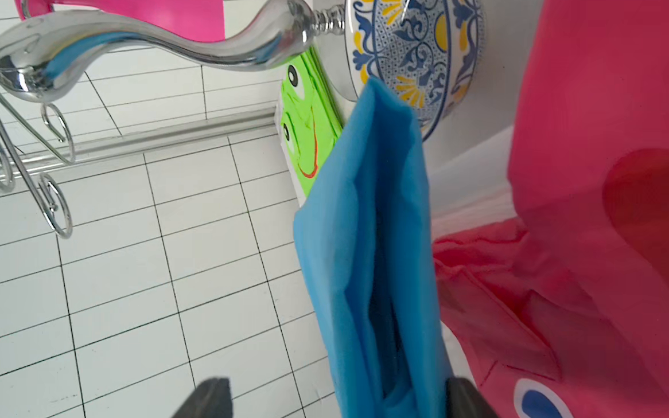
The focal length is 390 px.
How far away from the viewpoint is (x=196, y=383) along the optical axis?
2.299ft

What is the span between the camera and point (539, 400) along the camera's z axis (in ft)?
0.767

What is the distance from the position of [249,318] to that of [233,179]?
0.865 ft

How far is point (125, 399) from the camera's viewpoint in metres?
0.667

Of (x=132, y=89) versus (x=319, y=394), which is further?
(x=319, y=394)

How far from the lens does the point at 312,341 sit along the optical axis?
772 mm

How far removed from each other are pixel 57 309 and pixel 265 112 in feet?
1.649

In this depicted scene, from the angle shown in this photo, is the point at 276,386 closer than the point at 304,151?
No

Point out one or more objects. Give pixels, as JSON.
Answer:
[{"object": "blue fabric", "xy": [370, 253]}]

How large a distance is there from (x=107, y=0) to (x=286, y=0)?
0.167m

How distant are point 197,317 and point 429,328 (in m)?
0.718

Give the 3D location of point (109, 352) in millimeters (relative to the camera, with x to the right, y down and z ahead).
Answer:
(-382, 225, 677)

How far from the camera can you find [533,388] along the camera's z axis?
9.24 inches

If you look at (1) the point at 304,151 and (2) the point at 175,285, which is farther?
(2) the point at 175,285

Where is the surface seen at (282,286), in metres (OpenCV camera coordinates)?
(-0.105, 0.141, 0.782)

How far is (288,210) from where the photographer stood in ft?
2.704

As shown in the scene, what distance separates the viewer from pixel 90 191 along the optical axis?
2.386 feet

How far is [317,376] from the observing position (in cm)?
75.9
